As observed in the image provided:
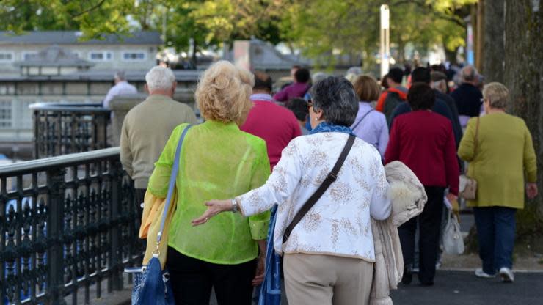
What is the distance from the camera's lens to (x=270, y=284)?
968 cm

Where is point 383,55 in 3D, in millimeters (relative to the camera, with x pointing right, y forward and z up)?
(2387, 42158, 2074)

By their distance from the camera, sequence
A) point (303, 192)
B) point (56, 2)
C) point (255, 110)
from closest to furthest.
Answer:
point (303, 192) < point (255, 110) < point (56, 2)

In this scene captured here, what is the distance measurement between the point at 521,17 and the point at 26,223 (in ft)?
27.3

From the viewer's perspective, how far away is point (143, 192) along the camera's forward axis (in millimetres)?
15165

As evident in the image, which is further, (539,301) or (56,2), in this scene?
(56,2)

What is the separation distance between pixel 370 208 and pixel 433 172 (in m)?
7.03

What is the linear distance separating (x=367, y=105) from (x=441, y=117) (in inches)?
51.6

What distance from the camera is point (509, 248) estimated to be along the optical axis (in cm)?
1738

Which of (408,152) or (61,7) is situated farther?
(61,7)

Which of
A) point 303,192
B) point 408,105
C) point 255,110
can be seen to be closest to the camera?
point 303,192

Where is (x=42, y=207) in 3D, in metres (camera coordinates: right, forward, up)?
(-1.49, 12.88, -0.36)

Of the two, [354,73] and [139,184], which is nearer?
[139,184]

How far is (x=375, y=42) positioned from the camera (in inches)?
3120

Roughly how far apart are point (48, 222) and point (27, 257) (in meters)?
0.73

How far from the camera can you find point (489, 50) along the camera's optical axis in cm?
4056

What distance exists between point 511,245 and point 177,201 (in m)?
8.00

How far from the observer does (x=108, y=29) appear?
91.4ft

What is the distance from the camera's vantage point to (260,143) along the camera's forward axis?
9774mm

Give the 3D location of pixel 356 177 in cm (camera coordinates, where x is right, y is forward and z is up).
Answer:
(39, 921, -12)

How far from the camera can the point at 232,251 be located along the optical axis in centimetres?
963

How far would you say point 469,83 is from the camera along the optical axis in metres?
28.5

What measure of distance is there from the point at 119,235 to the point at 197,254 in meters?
6.47
